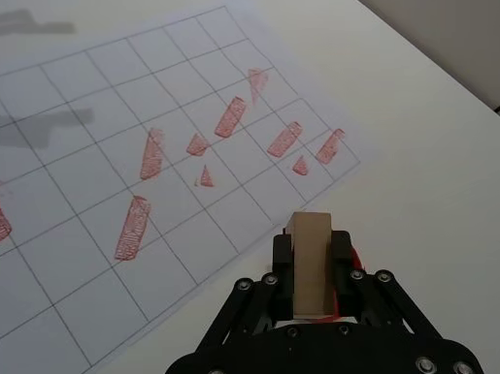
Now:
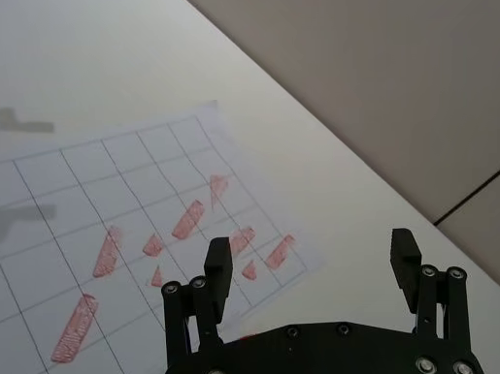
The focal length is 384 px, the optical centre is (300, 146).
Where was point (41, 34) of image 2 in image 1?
out of view
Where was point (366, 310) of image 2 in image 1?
[425, 201]
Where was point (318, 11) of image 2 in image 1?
out of view
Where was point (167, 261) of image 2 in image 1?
[213, 160]
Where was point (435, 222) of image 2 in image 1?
[496, 108]
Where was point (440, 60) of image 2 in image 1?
out of view
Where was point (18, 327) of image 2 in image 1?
[78, 228]
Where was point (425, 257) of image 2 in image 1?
[487, 145]
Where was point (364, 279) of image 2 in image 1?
[421, 170]
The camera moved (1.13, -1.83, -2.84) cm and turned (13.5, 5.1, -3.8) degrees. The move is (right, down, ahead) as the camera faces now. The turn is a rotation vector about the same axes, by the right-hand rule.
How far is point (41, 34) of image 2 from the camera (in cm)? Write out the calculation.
Match in image 1: out of view, so can't triangulate
Estimated depth ~ 35.3 cm
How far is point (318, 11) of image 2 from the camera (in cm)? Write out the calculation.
Match in image 1: out of view, so can't triangulate
Estimated depth ~ 44.4 cm
